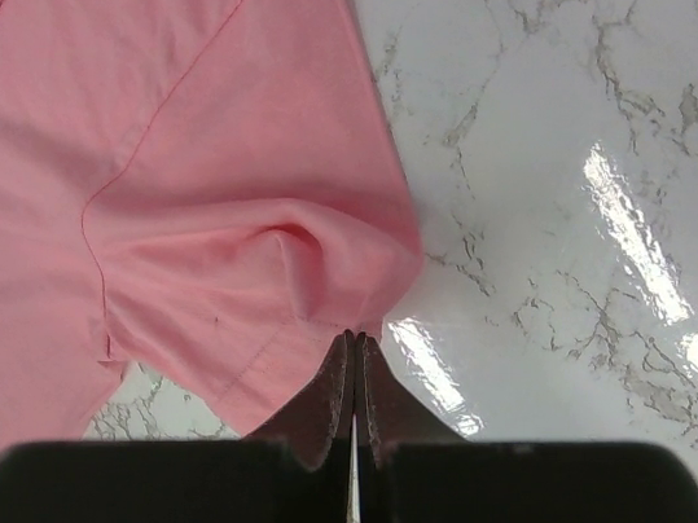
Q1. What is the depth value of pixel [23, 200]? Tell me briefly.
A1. Somewhere near 23.6 centimetres.

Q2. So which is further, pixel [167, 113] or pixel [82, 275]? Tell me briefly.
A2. Pixel [82, 275], it's more distant.

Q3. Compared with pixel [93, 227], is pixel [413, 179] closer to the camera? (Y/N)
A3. Y

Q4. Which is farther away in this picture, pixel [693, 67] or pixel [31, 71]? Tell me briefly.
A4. Pixel [31, 71], by depth.

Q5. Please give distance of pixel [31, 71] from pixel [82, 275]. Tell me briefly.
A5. Close to 9.0 centimetres.

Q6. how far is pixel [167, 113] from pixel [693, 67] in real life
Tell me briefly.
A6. Straight line: 17.8 centimetres.

